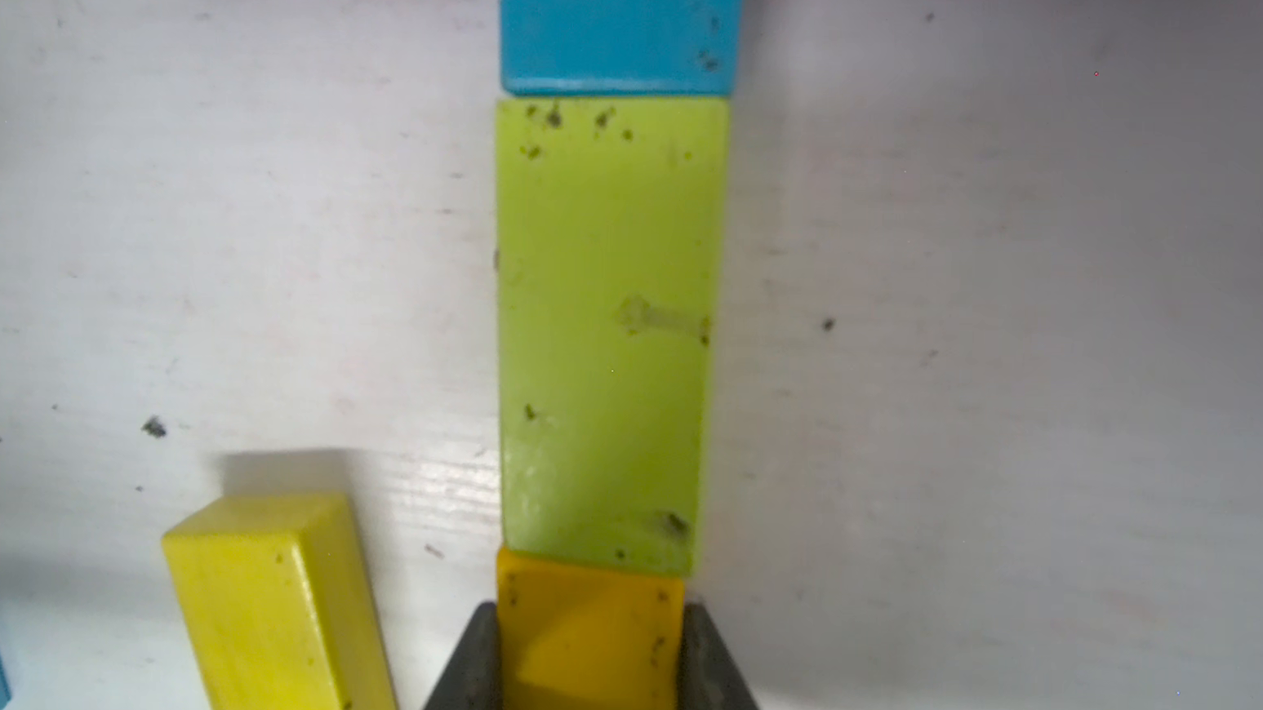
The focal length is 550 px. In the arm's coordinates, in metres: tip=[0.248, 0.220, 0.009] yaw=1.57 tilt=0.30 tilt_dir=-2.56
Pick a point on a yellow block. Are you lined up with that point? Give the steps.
Yellow block: pixel (262, 556)
Where the gripper would land: (586, 634)
Gap right in the image ≈ -0.055 m
Gap up in the image ≈ 0.013 m
Image right, in the arm's axes = (cos(yaw), sin(yaw)) = (cos(1.57), sin(1.57)) = (0.001, 1.000)
Image up, in the arm's axes = (-sin(yaw), cos(yaw)) = (-1.000, 0.001)
Move = gap right × image right + gap up × image up = -0.055 × (0.001, 1.000) + 0.013 × (-1.000, 0.001) = (-0.013, -0.055) m
New position = tip + move = (0.248, 0.220) + (-0.013, -0.055) = (0.235, 0.165) m
Distance to move = √((-0.013)² + (-0.055)²) = 0.057 m
Lined up (within 0.02 m)? 0.057 ≥ 0.02, so no
